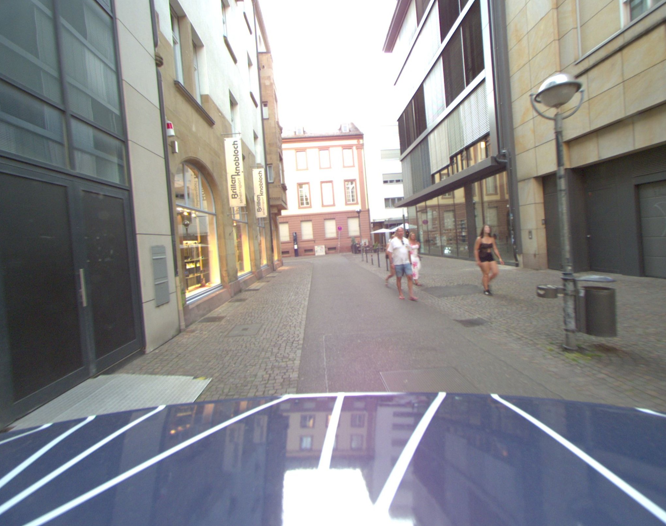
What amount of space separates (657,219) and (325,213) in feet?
95.9

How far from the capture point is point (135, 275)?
440cm

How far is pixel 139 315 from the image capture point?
448cm

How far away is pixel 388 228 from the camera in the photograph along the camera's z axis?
3489 cm

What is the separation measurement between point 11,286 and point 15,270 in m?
0.14

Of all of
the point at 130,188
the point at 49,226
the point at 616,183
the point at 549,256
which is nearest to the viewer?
the point at 49,226

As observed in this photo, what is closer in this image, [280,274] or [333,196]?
[280,274]

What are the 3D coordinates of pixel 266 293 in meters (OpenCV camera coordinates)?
(-2.22, 1.00, 10.24)

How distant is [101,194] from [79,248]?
0.78 m

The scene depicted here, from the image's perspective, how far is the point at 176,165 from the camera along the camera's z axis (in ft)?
20.2

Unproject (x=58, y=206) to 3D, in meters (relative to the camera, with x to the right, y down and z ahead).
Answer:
(-2.89, -0.61, 3.21)

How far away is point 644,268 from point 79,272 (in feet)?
36.8

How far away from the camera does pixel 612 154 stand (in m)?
7.04

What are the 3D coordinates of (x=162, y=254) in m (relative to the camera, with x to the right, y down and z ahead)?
(-2.88, -0.16, 5.16)

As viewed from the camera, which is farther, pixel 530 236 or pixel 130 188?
pixel 530 236

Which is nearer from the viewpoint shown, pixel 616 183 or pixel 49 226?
pixel 49 226

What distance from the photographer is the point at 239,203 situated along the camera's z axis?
30.2 ft

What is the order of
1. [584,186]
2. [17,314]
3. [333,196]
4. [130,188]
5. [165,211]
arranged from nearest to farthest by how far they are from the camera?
1. [17,314]
2. [130,188]
3. [165,211]
4. [584,186]
5. [333,196]

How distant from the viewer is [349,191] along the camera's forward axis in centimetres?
3462

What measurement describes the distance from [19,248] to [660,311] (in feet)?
29.9

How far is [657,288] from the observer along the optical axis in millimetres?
6558

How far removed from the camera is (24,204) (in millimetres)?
2841

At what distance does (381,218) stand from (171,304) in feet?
102
